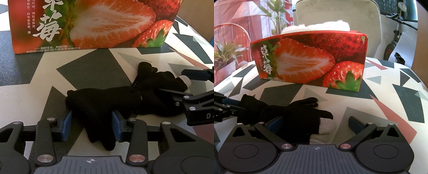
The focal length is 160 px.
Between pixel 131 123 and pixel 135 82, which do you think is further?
pixel 135 82

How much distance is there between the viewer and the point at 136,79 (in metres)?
0.229

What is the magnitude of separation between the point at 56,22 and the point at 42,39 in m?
0.035

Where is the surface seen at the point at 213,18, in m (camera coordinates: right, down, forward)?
(0.462, -0.272, 0.500)

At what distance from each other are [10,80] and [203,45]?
21.94 inches

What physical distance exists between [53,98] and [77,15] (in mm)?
118

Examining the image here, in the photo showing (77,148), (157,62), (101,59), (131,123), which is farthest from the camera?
(157,62)

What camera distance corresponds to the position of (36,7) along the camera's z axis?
16.6cm

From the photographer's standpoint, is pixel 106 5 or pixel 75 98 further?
pixel 106 5

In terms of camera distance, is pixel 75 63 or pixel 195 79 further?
pixel 195 79

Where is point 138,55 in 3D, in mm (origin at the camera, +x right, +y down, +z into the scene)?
(60, -58, 287)

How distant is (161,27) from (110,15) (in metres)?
0.124

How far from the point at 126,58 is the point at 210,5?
0.553 meters

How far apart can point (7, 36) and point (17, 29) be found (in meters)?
0.082

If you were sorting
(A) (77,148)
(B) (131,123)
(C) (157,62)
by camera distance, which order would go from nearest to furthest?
(B) (131,123) < (A) (77,148) < (C) (157,62)

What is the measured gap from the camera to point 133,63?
0.268 m

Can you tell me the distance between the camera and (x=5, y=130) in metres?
0.079

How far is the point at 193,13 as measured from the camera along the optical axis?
58.0 cm

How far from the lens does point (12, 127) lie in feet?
0.272

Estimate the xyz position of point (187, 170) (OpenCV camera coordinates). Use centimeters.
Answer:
(3.4, 3.5, 5.2)

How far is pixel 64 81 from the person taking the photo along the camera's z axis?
20.2 centimetres

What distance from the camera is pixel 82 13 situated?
0.201 m

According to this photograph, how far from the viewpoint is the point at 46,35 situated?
20.5 centimetres
